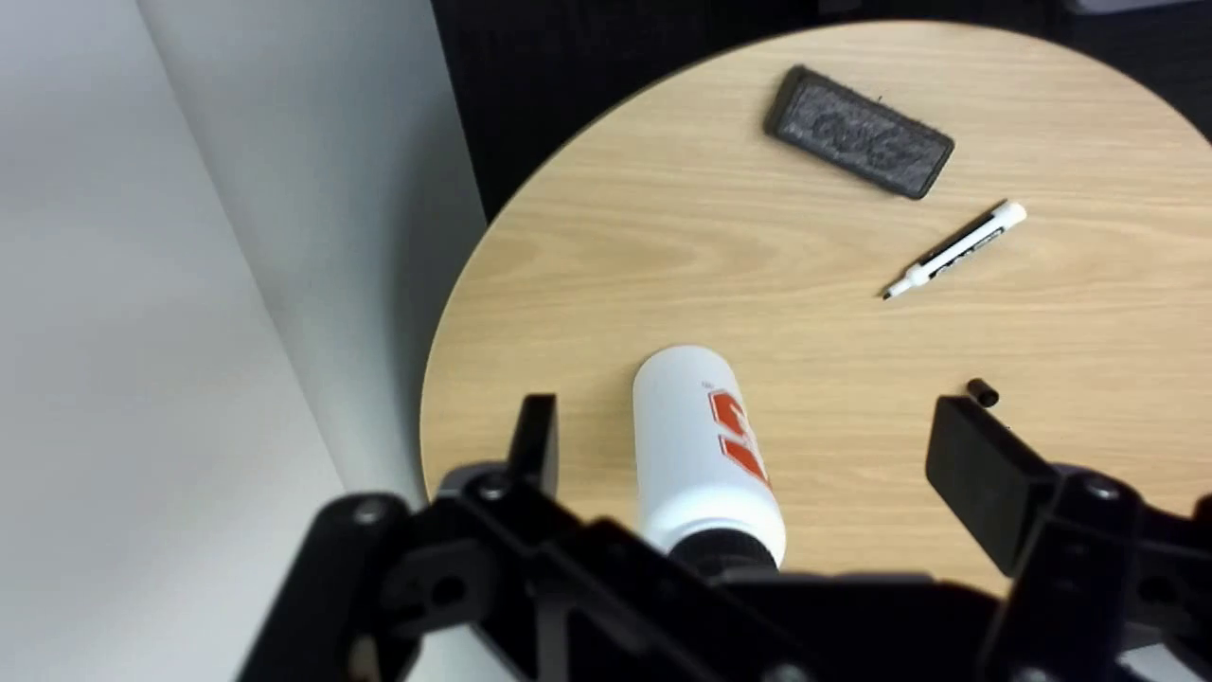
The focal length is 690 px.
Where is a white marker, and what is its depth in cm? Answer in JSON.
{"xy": [956, 249], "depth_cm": 53.4}
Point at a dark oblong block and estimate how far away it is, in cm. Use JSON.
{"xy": [859, 134], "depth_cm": 48.6}
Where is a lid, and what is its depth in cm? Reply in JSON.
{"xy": [722, 547], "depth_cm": 38.2}
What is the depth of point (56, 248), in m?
0.298
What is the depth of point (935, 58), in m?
0.488
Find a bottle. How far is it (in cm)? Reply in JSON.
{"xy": [685, 426], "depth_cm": 47.7}
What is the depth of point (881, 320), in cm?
57.7
